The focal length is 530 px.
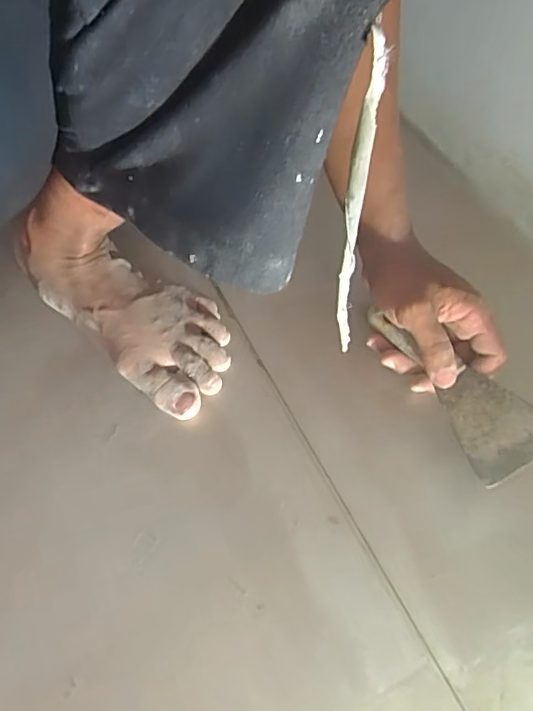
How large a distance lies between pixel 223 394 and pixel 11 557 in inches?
7.65

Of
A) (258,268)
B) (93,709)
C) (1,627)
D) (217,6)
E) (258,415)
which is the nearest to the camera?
(217,6)

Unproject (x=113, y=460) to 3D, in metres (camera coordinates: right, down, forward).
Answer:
(-0.116, 0.080, 0.388)

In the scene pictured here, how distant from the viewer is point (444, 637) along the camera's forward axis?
330mm

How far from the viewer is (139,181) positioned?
284 millimetres

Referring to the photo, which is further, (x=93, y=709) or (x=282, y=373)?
(x=282, y=373)

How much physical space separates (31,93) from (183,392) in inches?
8.48

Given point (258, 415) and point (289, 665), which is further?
point (258, 415)

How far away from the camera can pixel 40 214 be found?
38.9 cm

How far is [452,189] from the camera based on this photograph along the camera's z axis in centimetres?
57.0

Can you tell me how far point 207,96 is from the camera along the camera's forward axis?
0.233 meters

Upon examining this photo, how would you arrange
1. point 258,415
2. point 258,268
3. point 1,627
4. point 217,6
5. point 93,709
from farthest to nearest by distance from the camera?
point 258,415 > point 1,627 > point 93,709 > point 258,268 > point 217,6

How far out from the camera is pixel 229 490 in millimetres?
384

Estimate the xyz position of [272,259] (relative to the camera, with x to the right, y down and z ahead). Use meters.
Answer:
(0.002, -0.047, 0.267)

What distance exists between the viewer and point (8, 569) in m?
0.352

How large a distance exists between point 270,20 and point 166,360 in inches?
10.24

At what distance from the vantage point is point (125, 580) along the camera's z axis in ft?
1.127

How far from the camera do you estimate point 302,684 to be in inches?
12.32

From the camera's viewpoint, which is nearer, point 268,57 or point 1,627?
point 268,57

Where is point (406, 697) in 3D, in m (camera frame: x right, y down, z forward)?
(0.085, 0.208, 0.312)

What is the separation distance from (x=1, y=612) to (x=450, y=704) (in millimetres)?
292

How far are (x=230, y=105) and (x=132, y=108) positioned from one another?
0.171 ft

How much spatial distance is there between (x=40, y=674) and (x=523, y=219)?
0.539 meters
